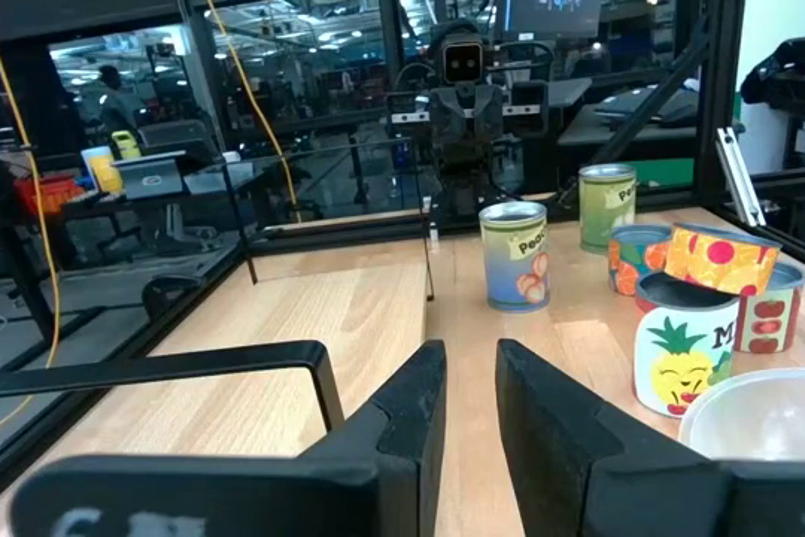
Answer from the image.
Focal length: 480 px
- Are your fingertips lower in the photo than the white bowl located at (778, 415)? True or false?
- false
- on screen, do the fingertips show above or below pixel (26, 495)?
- above
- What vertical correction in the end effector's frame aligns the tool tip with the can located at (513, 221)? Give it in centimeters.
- down by 6.1 cm
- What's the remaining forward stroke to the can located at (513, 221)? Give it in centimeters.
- 37.7 cm
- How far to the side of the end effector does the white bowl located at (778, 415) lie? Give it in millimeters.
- right by 196 mm
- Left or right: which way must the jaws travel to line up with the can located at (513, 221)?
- right
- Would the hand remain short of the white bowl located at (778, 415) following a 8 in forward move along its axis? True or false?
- false
